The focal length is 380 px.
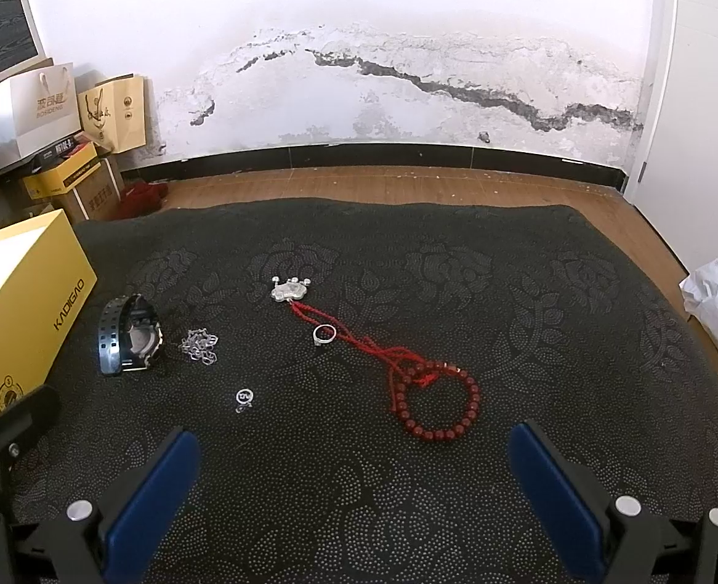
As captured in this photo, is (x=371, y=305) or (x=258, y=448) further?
(x=371, y=305)

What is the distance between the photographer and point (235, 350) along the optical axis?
0.307m

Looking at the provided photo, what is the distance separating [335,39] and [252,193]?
719mm

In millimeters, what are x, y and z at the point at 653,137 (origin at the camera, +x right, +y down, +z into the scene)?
(1289, -717, 1179)

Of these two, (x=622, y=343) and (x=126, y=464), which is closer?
(x=126, y=464)

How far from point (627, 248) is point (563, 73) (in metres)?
0.774

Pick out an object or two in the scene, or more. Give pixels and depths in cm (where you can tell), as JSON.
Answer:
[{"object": "wooden floor", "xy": [385, 185], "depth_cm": 146.9}, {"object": "silver lock pendant", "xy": [291, 288], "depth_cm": 35.2}, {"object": "black watch", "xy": [129, 335], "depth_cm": 26.5}, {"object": "mat", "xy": [353, 536], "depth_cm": 19.5}, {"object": "small silver earring", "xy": [244, 397], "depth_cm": 27.1}, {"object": "silver chain", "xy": [200, 345]}]

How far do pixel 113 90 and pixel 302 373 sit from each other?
1606mm

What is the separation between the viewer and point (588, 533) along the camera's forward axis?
58 mm

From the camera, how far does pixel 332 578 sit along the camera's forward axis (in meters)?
0.175

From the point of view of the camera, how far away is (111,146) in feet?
4.283

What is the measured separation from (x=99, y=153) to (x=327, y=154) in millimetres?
1004

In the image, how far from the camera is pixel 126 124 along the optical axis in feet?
4.233

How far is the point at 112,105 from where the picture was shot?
3.933 feet

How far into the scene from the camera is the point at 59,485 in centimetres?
20.3

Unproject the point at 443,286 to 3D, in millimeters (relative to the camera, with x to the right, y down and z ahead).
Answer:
(81, -6, 358)

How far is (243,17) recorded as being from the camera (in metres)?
1.155

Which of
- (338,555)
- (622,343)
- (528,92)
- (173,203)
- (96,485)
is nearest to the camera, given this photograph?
(338,555)
